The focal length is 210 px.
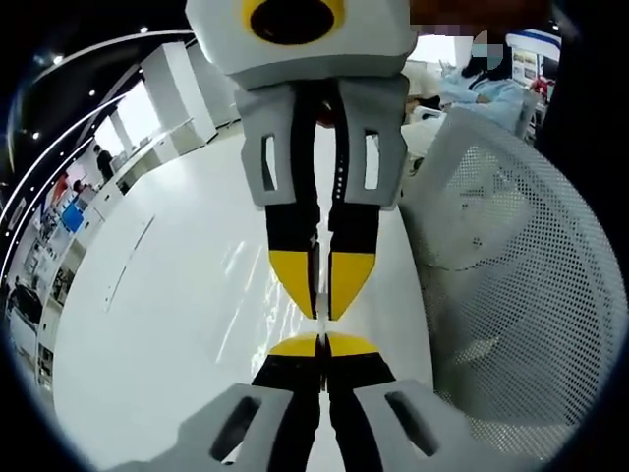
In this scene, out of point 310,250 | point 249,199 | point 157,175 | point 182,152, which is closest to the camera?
point 310,250

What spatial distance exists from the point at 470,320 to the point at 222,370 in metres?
0.262

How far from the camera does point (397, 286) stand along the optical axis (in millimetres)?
212

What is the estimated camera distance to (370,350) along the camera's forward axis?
0.086 metres

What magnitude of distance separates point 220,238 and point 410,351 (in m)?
0.314

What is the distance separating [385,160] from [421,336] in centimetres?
17.0

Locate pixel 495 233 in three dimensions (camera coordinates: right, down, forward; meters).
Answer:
(0.164, -0.004, 0.144)

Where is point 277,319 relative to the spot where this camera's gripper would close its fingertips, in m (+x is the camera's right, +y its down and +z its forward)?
(-0.044, 0.038, 0.089)

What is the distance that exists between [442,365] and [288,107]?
0.239 m

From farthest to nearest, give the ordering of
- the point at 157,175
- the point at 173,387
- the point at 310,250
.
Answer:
1. the point at 157,175
2. the point at 173,387
3. the point at 310,250

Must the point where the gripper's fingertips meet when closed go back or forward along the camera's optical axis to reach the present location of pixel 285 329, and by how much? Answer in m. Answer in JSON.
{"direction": "forward", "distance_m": 0.079}

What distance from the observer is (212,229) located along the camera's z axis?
13.40 inches

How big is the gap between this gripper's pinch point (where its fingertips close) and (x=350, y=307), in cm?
9.3

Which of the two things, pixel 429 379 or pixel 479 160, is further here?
pixel 479 160

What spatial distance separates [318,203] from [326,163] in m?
0.126

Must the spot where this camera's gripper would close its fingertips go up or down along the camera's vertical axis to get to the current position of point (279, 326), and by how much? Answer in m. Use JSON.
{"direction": "down", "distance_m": 0.045}

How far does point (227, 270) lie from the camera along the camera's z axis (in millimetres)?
270

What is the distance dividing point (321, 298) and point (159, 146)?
328.6 cm

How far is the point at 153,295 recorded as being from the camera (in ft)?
0.865

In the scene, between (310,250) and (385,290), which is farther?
(385,290)

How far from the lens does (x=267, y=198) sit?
0.104 meters

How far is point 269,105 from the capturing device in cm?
8.3

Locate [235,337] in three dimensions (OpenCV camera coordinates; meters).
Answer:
(-0.097, 0.113, 0.204)

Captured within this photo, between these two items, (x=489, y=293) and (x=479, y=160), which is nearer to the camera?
(x=489, y=293)

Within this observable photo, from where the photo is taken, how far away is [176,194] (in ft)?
1.627

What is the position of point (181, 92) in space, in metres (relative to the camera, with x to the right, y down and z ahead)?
(-2.431, -2.532, 2.350)

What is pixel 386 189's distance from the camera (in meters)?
0.094
